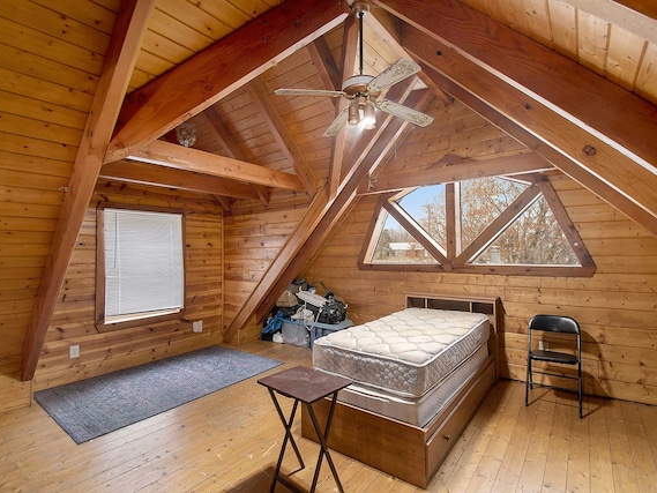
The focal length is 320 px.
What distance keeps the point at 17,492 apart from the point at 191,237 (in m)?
2.97

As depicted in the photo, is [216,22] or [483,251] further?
[483,251]

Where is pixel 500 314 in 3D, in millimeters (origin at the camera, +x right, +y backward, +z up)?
(1796, -3264, -710)

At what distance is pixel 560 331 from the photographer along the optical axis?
286 cm

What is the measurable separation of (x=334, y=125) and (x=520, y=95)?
3.53 ft

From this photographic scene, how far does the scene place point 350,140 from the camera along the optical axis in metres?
3.29

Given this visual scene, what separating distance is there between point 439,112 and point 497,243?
157 cm

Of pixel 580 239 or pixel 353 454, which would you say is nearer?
pixel 353 454

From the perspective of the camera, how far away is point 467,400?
7.87ft

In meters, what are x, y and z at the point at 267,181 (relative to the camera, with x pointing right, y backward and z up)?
(-0.58, -3.13, 0.62)

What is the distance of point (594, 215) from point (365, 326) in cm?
228

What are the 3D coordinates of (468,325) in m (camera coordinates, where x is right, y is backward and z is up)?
(1.24, -2.77, -0.69)

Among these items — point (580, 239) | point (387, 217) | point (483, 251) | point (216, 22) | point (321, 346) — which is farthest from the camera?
point (387, 217)

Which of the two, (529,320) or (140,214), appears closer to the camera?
(529,320)

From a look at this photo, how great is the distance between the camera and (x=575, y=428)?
92.3 inches

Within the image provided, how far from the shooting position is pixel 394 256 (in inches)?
166

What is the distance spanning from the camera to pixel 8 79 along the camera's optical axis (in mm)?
1646

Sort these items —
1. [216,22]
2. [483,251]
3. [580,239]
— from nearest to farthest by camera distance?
1. [216,22]
2. [580,239]
3. [483,251]

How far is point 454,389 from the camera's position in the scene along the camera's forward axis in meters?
2.30

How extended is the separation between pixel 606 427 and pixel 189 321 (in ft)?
14.9

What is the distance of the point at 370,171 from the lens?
367 cm

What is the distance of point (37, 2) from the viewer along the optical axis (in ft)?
4.81

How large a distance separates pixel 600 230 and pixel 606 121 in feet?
6.94
